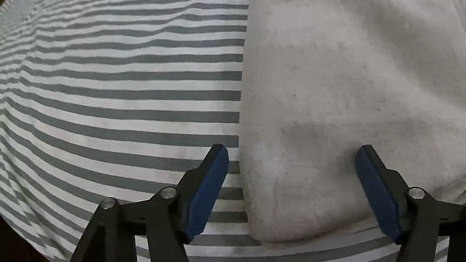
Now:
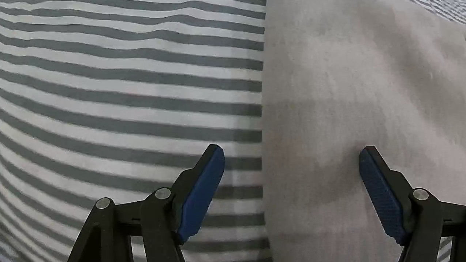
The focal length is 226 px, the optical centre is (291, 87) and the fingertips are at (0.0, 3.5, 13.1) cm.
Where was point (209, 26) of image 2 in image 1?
[207, 19]
